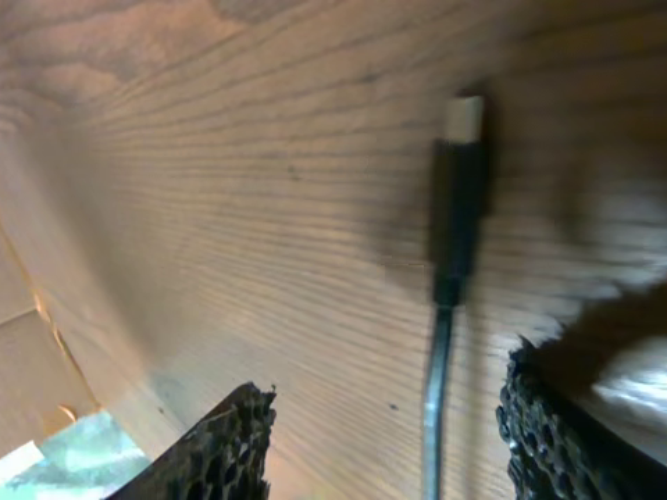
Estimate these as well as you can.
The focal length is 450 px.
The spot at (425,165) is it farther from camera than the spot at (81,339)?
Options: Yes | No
No
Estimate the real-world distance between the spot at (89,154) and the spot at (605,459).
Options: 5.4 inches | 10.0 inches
10.0 inches
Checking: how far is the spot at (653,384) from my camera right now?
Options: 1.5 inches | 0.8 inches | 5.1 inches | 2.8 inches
2.8 inches
